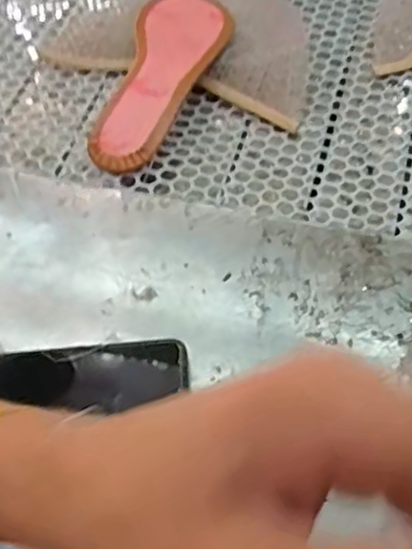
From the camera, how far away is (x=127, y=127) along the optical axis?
1.667 feet

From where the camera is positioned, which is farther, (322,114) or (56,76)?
(56,76)

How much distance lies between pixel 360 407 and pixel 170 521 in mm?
48

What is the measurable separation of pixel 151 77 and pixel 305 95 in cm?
12.5

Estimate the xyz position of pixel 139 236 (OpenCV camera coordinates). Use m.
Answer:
(-0.044, -0.024, 0.450)

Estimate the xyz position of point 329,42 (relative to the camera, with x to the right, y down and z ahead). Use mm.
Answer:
(109, -201, 590)

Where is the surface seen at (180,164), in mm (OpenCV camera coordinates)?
(-18, -81, 506)

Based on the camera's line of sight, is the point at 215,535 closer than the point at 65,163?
Yes

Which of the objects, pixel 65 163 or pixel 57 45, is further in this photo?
pixel 57 45

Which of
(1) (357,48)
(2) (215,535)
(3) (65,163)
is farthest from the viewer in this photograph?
(1) (357,48)

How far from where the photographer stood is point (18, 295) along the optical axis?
1.420 feet

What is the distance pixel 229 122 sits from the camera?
0.541 metres

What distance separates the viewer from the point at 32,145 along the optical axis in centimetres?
52.7

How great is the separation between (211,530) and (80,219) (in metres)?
0.347

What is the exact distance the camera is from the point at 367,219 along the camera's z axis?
0.468m

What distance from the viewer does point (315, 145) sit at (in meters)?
0.520

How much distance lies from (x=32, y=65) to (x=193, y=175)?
0.691 ft

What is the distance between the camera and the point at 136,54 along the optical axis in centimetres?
56.4

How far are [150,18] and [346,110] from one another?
18.5 cm

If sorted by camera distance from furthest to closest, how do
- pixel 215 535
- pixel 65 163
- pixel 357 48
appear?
pixel 357 48
pixel 65 163
pixel 215 535

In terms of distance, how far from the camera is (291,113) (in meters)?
0.543

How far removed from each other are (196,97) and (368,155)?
0.495ft

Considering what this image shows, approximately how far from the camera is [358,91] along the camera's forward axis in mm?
554
